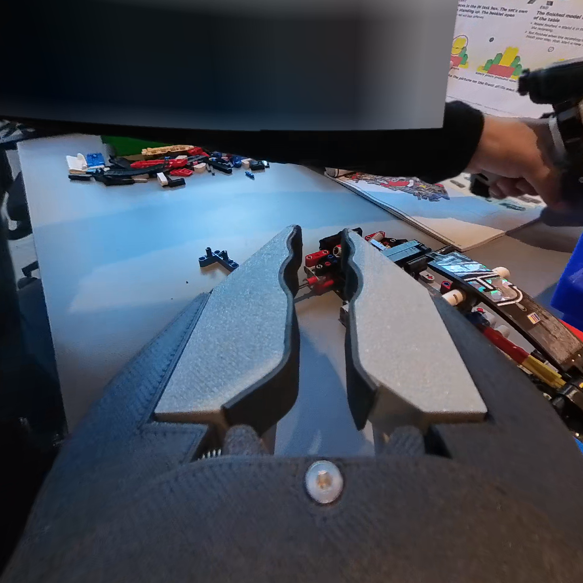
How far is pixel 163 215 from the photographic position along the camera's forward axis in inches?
16.16

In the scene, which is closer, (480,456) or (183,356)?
(480,456)

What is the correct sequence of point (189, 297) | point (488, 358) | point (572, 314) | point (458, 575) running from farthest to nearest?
point (189, 297) > point (572, 314) > point (488, 358) > point (458, 575)

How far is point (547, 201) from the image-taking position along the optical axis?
0.941ft

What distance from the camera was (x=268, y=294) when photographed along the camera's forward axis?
0.096 m

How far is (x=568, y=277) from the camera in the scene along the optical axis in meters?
0.191

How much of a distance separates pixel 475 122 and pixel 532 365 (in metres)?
0.233

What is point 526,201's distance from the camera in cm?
37.9

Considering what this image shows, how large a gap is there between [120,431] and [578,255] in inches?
9.81

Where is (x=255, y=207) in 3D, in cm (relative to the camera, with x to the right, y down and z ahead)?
(-4.4, -11.5, 41.6)

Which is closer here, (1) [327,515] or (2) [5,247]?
(1) [327,515]

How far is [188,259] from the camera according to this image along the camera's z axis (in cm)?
33.1

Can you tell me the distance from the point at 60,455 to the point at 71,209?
469 millimetres

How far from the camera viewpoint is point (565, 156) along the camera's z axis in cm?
25.2

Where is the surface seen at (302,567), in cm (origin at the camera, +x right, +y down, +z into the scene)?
(0.2, 3.5, 4.5)

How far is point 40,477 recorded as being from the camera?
8.32 inches

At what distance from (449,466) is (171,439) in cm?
4.9
